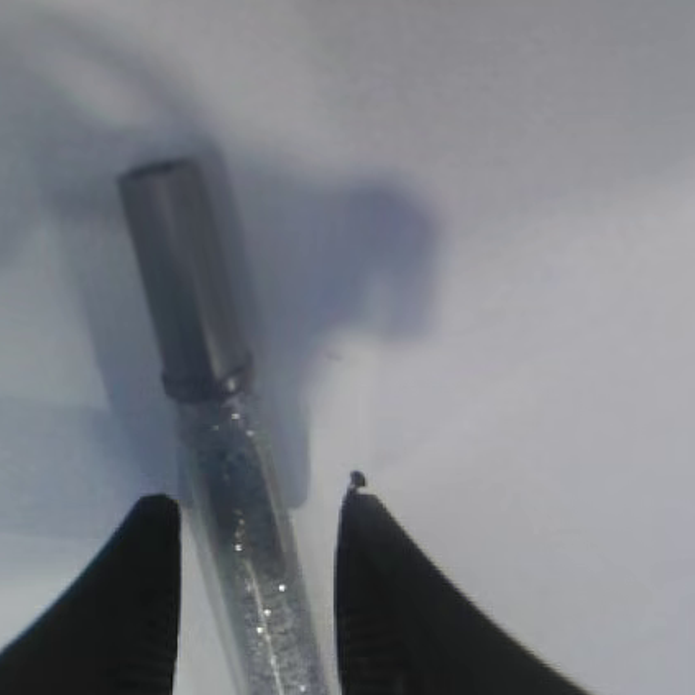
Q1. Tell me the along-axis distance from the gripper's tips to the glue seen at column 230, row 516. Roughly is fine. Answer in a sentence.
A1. For the fingertips to be even with the glue seen at column 230, row 516, the arm must advance 9 mm.

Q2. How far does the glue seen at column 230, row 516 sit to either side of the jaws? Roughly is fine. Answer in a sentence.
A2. The left-right offset of the glue seen at column 230, row 516 with respect to the end effector is 5 mm to the left.

